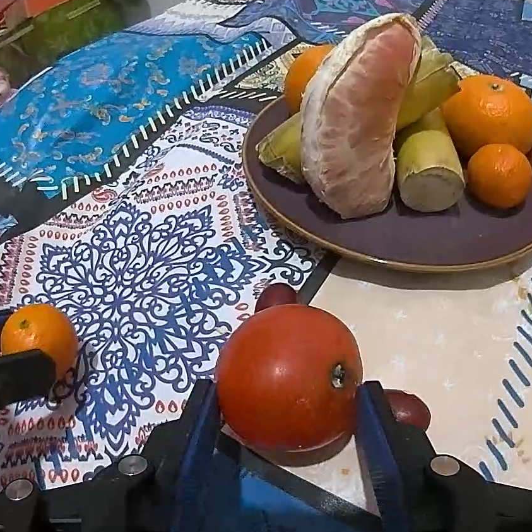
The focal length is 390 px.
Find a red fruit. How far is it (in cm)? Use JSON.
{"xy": [290, 365], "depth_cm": 10.4}
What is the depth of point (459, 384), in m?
0.14
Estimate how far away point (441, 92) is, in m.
0.16
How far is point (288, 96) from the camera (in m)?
0.22
